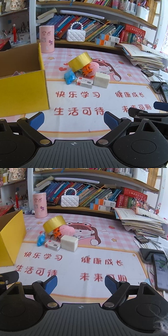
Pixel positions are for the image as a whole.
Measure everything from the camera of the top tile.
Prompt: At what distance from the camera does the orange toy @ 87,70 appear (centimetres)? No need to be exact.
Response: 34 cm

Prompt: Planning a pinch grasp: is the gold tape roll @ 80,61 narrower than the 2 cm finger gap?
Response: No

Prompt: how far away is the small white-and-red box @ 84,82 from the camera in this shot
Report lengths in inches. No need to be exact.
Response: 13 in

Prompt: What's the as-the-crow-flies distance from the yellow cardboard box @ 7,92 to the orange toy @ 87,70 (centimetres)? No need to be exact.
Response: 26 cm

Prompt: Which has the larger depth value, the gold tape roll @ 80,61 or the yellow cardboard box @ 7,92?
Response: The gold tape roll

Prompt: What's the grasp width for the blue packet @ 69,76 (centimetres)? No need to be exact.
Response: 4 cm

